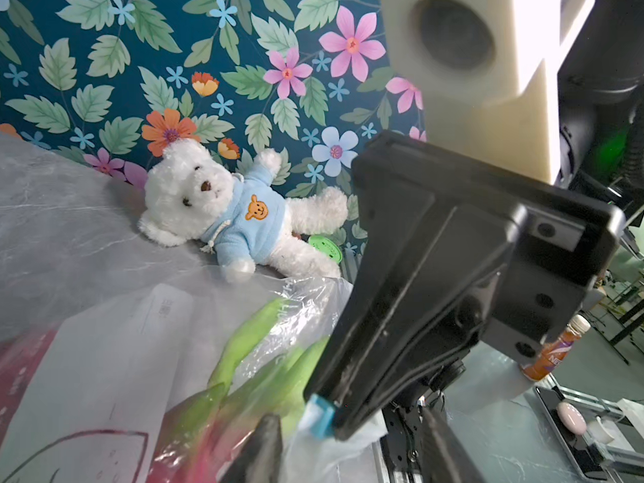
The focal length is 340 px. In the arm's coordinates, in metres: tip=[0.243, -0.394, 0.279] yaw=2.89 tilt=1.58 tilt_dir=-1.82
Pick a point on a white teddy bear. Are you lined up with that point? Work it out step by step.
White teddy bear: pixel (223, 212)
Spot straight below the gripper: (357, 427)
Error right in the picture: about -0.120 m
Error up in the picture: about 0.389 m
Picture right, in the arm's axes = (cos(yaw), sin(yaw)) = (cos(2.89), sin(2.89)) = (-0.969, 0.249)
Picture up, in the arm's axes = (-sin(yaw), cos(yaw)) = (-0.249, -0.969)
Move = error right * picture right + error up * picture up = -0.120 * (-0.969, 0.249) + 0.389 * (-0.249, -0.969) = (0.019, -0.407) m
Target = tip + move = (0.243, -0.394) + (0.019, -0.407) = (0.262, -0.801) m
Distance to move = sqrt(0.019^2 + (-0.407)^2) = 0.407 m
Lined up (within 0.02 m)? 0.407 >= 0.02, so no
